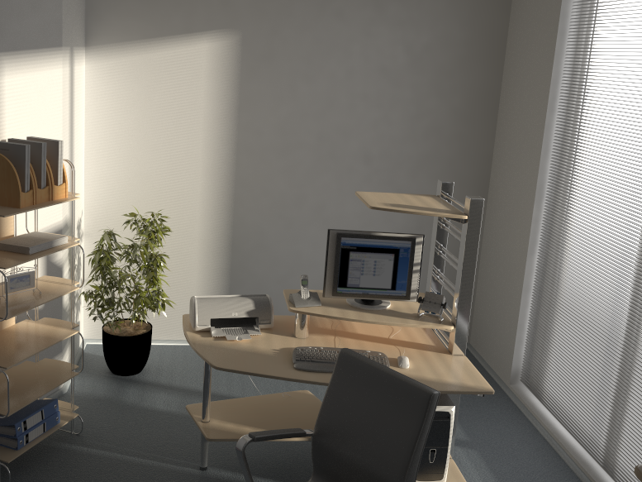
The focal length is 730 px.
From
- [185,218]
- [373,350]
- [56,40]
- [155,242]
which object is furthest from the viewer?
[185,218]

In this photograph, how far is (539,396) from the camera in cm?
485

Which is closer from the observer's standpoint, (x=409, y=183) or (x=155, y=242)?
(x=155, y=242)

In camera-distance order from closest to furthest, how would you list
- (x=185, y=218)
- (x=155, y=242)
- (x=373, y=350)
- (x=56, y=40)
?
(x=373, y=350)
(x=56, y=40)
(x=155, y=242)
(x=185, y=218)

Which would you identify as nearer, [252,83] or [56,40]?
[56,40]

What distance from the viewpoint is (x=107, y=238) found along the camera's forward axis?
4579 mm

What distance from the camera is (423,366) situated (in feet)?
12.0

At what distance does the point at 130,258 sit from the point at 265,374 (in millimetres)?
1915

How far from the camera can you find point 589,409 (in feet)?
13.9

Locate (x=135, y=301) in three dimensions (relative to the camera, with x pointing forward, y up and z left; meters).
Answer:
(4.85, -0.40, 1.22)

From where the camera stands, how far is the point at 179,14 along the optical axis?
4975mm

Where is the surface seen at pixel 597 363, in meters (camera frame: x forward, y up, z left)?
(4.16, -0.69, -1.56)

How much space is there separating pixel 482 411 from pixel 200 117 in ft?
9.12

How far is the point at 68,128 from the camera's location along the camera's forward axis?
4470 mm

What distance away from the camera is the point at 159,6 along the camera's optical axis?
16.2 feet

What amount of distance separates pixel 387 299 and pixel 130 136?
7.56 ft

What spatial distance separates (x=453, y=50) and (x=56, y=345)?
3394 mm

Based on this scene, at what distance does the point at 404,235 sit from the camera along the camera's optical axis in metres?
3.90

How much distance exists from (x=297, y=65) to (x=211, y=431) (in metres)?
2.65

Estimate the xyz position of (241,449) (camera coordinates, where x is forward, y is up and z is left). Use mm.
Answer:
(2760, -773, 295)

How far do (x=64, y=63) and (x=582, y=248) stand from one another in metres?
3.24

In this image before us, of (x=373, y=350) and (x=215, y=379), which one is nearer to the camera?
(x=373, y=350)

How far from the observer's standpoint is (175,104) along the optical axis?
5.12 m
